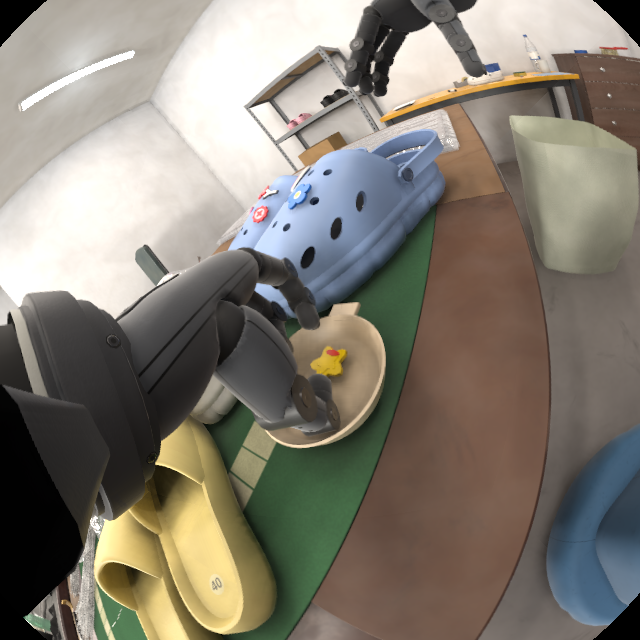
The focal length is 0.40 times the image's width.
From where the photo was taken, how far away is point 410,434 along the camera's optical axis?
0.419 feet

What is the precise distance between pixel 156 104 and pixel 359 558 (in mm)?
4277

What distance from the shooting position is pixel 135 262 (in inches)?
87.50

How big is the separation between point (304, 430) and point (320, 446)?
0.04 meters

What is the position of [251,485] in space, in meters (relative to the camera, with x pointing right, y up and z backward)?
(-0.052, -0.126, -0.160)

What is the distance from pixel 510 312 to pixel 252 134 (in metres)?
3.11

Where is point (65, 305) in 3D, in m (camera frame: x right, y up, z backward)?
(-0.057, 0.003, -0.036)

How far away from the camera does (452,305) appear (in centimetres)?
16.7

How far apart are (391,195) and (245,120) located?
295.7cm

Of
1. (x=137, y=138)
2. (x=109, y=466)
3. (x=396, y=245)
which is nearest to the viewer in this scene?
(x=109, y=466)

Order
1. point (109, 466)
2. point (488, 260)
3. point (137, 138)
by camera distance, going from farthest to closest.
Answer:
point (137, 138) → point (488, 260) → point (109, 466)

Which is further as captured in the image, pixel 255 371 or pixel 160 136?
pixel 160 136

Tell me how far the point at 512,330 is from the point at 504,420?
5.8cm

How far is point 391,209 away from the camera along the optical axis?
22.4 centimetres

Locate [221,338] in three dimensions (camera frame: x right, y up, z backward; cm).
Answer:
(-3.3, -0.6, -8.0)

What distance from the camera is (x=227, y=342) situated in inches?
3.20

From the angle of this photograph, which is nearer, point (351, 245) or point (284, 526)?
point (284, 526)

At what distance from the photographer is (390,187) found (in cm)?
21.8

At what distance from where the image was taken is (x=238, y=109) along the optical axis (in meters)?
2.00

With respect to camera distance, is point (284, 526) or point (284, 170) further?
point (284, 170)

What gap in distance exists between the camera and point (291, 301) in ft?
0.59

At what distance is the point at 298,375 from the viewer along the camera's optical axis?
0.11 meters

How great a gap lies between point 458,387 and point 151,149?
12.270 ft
